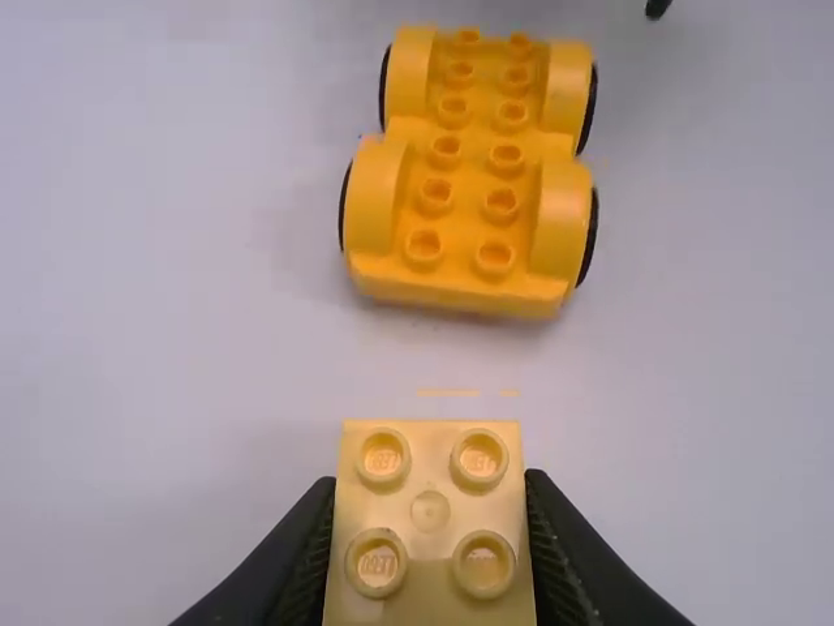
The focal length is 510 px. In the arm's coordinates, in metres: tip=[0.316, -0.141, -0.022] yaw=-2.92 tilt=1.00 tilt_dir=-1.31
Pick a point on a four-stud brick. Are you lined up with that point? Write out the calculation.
Four-stud brick: pixel (430, 513)
Spot straight below the gripper: (430, 502)
Error right in the image ≈ 0.000 m
Error up in the image ≈ -0.003 m
Image right, in the arm's axes = (cos(yaw), sin(yaw)) = (cos(-2.92), sin(-2.92)) = (-0.976, -0.220)
Image up, in the arm's axes = (-sin(yaw), cos(yaw)) = (0.220, -0.976)
Move = error right * image right + error up * image up = 0.000 * (-0.976, -0.220) + (-0.003) * (0.220, -0.976) = (-0.001, 0.003) m
Goal = tip + move = (0.316, -0.141) + (-0.001, 0.003) = (0.315, -0.138) m
Distance to move = sqrt((-0.001)^2 + 0.003^2) = 0.003 m
Lined up (within 0.02 m)? 0.003 < 0.02, so yes
